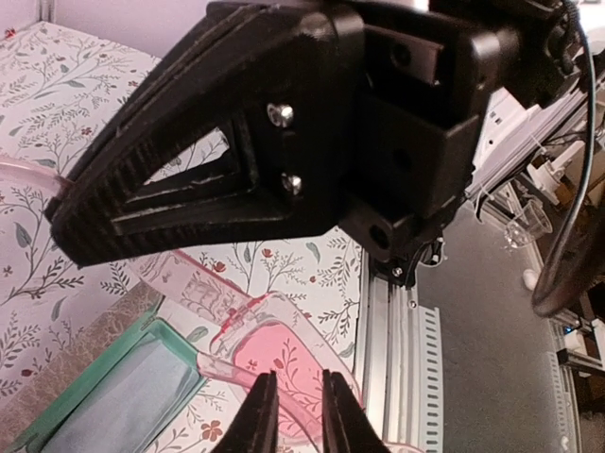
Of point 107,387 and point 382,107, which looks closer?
point 382,107

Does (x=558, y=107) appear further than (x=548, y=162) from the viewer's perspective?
No

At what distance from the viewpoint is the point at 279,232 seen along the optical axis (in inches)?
3.67

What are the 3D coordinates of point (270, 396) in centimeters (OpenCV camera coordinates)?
(-0.8, 4.8, 7.9)

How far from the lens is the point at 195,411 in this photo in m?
0.217

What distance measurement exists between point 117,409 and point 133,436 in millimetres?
24

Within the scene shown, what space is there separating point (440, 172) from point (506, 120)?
331mm

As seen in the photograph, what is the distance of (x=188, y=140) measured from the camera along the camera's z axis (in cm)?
6.4

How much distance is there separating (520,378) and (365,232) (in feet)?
1.664

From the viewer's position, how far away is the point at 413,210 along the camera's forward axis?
81 mm

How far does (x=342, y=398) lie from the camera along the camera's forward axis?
75 millimetres

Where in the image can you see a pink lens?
(276,352)

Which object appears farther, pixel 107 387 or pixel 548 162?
pixel 548 162

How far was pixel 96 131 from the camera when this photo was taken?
13.02 inches

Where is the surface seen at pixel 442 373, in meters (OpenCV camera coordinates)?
(0.174, 0.184, 0.336)

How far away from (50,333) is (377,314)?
1.084ft

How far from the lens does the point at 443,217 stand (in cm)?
8.9

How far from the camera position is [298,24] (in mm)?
57
